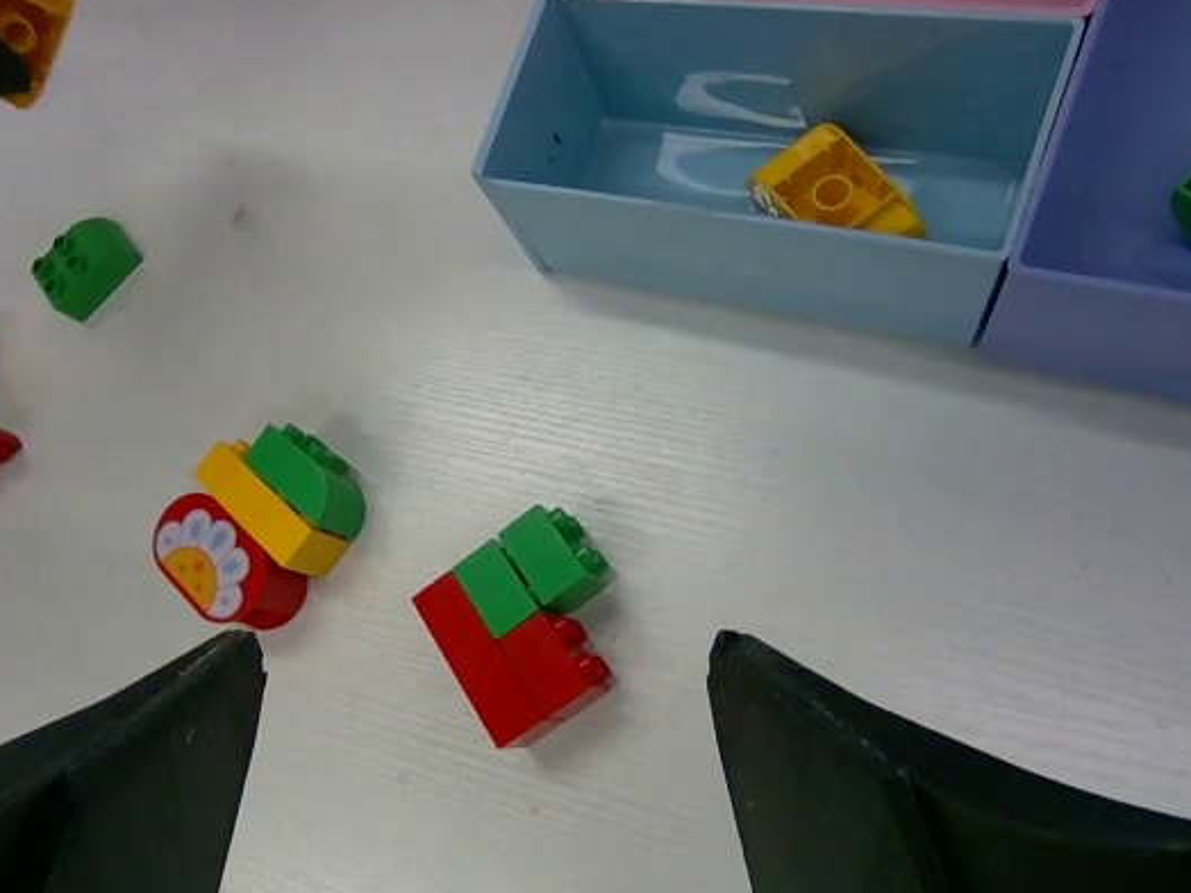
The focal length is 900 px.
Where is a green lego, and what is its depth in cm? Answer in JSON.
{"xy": [92, 257], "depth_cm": 43.7}
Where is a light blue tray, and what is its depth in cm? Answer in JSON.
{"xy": [642, 103], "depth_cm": 34.7}
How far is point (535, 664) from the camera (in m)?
0.304
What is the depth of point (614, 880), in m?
0.310
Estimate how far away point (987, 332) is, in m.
0.279
